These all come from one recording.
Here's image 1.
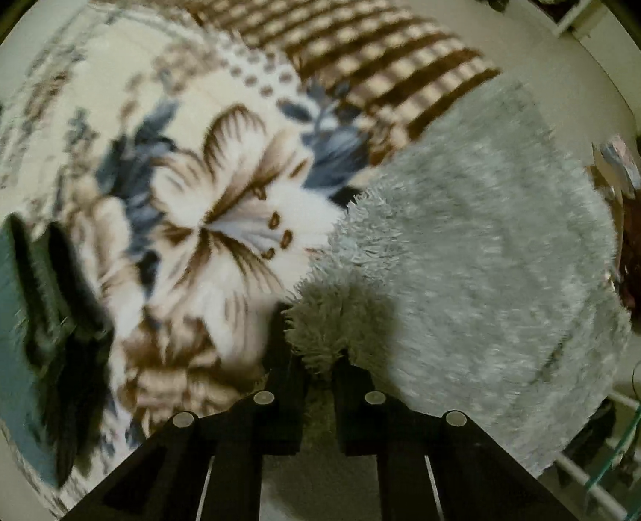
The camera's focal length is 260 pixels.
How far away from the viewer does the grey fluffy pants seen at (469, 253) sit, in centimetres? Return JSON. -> {"estimate_cm": 9.6}
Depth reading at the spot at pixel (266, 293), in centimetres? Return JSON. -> {"estimate_cm": 10.0}
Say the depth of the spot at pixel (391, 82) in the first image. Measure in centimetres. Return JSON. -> {"estimate_cm": 10.2}
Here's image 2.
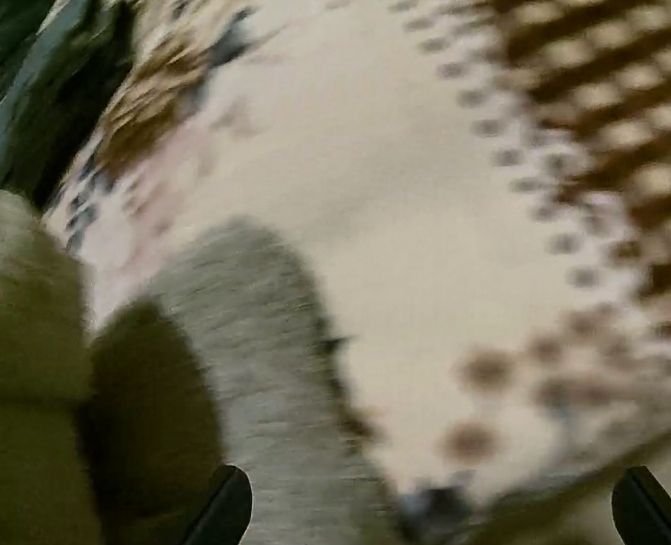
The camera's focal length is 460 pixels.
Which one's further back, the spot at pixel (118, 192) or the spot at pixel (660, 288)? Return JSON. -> {"estimate": "spot at pixel (118, 192)"}
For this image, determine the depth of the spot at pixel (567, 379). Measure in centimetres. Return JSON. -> {"estimate_cm": 21.7}
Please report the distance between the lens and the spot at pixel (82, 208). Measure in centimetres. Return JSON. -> {"estimate_cm": 46.1}
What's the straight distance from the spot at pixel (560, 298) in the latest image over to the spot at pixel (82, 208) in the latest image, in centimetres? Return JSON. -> {"estimate_cm": 48.5}
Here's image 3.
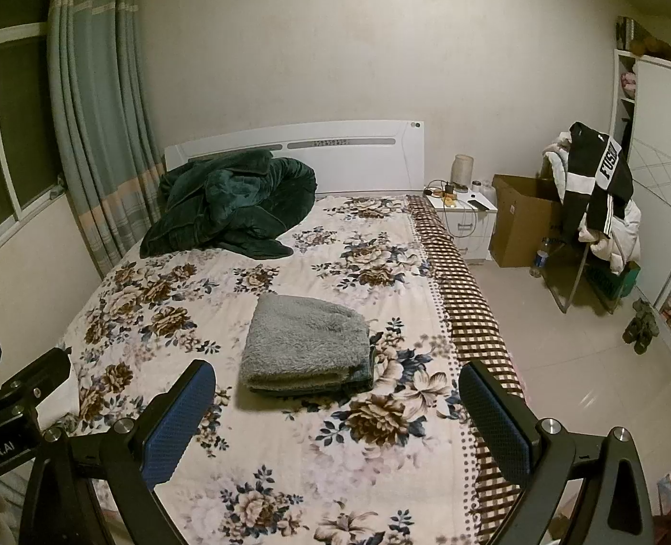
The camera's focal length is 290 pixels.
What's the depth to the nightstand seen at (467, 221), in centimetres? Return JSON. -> {"estimate_cm": 188.3}
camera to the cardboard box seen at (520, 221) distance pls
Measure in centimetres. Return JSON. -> {"estimate_cm": 181.5}
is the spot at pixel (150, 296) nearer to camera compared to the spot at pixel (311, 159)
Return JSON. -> {"estimate": true}
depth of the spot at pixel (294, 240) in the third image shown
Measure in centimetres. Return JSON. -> {"estimate_cm": 151.3}
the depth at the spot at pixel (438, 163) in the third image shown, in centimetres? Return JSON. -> {"estimate_cm": 200.6}
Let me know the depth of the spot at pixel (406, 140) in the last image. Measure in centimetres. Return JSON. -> {"estimate_cm": 187.4}
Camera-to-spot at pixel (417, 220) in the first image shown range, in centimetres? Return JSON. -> {"estimate_cm": 10.0}
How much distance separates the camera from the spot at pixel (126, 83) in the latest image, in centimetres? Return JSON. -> {"estimate_cm": 134.7}
